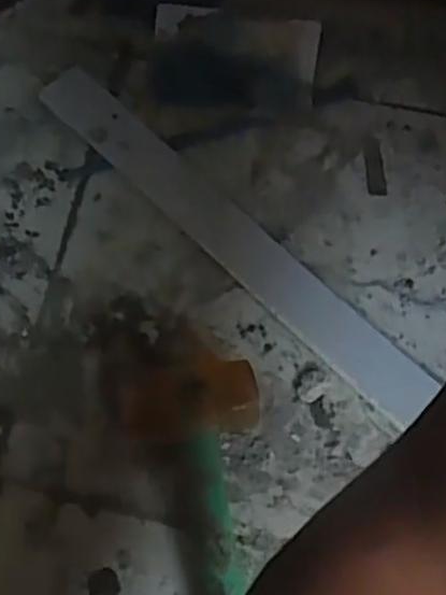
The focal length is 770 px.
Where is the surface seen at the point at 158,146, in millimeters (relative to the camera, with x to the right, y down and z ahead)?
(-57, -129, 668)

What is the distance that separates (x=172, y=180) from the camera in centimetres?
65.7

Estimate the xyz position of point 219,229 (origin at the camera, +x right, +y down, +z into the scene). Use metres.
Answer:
(-0.004, -0.055, 0.634)

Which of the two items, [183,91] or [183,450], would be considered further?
[183,91]

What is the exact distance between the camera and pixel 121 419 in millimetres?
535

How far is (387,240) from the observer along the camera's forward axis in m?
0.650

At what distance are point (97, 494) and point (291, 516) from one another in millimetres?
140

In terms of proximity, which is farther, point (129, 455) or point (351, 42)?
point (351, 42)

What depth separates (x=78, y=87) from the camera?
685 mm

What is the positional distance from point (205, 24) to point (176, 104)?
0.253 ft

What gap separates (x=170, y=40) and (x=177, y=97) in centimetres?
5.6

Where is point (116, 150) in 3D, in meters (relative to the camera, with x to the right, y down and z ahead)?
(-0.093, -0.127, 0.667)

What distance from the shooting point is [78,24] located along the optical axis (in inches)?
29.01

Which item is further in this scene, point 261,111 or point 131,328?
point 261,111

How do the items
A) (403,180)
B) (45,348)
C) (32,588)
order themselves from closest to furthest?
(32,588), (45,348), (403,180)

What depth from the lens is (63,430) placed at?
56.2 cm

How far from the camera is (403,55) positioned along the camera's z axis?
70.8 centimetres

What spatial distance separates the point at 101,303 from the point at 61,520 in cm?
17.2

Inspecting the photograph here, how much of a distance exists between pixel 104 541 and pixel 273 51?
17.92 inches

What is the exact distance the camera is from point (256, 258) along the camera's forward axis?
62.6 cm

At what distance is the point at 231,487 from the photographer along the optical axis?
1.821 ft

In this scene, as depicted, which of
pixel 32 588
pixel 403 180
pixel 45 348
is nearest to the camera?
pixel 32 588

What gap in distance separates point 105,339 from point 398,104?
13.39 inches
